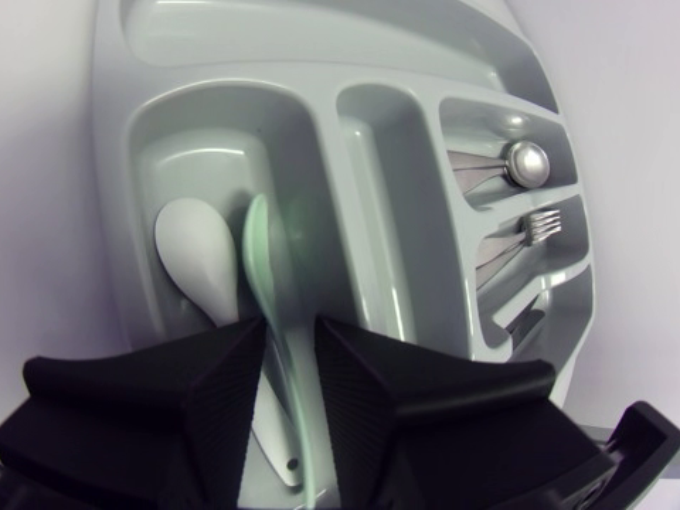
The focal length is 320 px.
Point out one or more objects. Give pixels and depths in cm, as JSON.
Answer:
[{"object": "pale green plastic spoon", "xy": [265, 262], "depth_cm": 10.7}, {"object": "steel fork", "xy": [540, 224], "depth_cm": 25.2}, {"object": "steel spoon", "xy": [523, 162], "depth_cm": 24.0}, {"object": "white plastic spoon", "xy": [201, 255], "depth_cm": 9.4}]

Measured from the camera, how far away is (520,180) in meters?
0.243

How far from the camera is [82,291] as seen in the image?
0.084 metres

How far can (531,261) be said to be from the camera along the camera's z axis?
0.823 feet

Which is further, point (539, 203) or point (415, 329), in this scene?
point (539, 203)

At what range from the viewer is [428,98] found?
0.396ft

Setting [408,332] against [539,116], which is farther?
[539,116]

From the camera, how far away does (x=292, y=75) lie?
3.61 inches

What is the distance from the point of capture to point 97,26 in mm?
62

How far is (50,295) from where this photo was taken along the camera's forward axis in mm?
77

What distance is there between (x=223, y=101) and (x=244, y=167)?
0.031m

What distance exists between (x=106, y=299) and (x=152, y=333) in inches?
1.30

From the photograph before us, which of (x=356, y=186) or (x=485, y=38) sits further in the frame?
(x=485, y=38)

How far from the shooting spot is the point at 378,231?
143 mm

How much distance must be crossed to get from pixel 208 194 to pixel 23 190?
0.074 metres

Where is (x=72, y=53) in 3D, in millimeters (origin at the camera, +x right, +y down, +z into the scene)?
(-107, -84, 78)

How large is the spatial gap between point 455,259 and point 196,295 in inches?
3.82

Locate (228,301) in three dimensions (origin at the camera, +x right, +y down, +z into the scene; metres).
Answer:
(-0.036, 0.015, 0.101)
